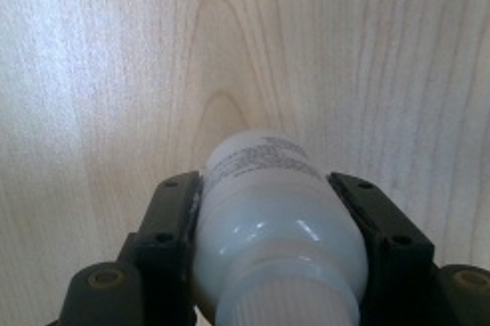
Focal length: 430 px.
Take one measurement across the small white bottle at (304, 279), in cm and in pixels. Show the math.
Real size ≈ 3.1 cm
Edge pixels: (194, 279), (365, 279)
Size in pixels = 365 − 194 = 171 px
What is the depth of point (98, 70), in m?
0.13
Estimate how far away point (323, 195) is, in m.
0.08
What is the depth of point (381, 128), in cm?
14.5
